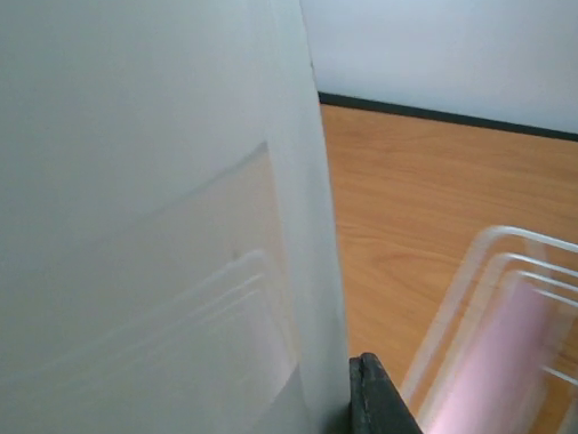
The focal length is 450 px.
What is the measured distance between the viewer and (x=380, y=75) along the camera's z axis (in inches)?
24.36

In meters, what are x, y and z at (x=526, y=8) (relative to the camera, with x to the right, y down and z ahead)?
(0.209, -0.184, 0.377)

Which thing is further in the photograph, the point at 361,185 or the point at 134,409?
the point at 361,185

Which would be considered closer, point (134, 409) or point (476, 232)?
point (134, 409)

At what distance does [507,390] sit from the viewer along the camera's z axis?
0.391 metres

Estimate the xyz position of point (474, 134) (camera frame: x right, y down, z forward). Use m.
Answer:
(0.230, -0.103, 0.538)

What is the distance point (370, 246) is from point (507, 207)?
0.165m

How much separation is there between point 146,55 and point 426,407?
40.6 cm

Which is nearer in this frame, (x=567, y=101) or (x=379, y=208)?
(x=567, y=101)

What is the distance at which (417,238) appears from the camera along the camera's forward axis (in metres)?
0.518

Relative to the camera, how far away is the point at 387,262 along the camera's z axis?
0.526m

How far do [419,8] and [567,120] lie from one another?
20.5 cm

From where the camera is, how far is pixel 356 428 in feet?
0.201

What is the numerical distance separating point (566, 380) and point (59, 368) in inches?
15.55

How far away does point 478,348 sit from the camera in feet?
1.385

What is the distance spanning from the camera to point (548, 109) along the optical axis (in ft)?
1.559

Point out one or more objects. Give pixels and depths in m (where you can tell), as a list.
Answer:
- cream plate [123,227]
- rack [500,273]: 0.443 m

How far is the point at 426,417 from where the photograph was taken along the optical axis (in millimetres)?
420
